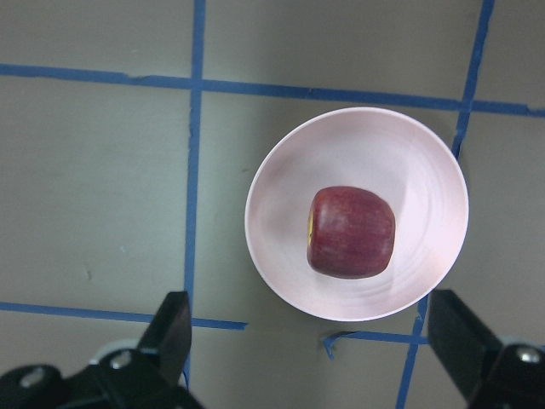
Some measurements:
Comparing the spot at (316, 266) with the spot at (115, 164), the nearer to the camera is the spot at (316, 266).
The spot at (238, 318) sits 0.41 metres from the camera.
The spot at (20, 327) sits 0.42 metres from the camera.
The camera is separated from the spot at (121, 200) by 0.38 metres.
